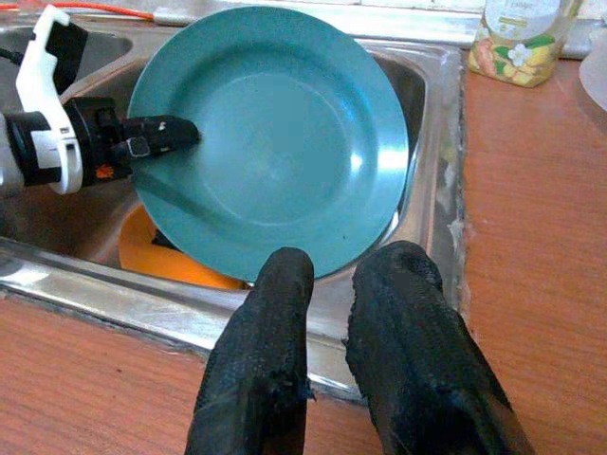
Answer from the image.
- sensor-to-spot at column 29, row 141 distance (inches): 9.0
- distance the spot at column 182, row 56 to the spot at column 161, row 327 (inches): 8.8
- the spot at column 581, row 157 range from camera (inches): 10.9
